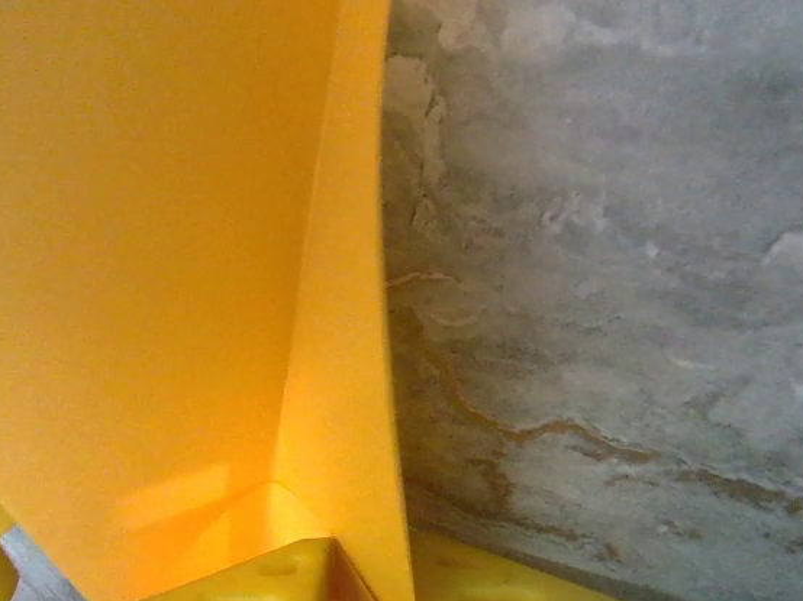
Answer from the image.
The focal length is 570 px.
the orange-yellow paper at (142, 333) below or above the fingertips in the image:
above
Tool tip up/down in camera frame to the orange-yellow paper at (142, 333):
up
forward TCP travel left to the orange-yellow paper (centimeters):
0.9
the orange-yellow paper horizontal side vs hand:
left
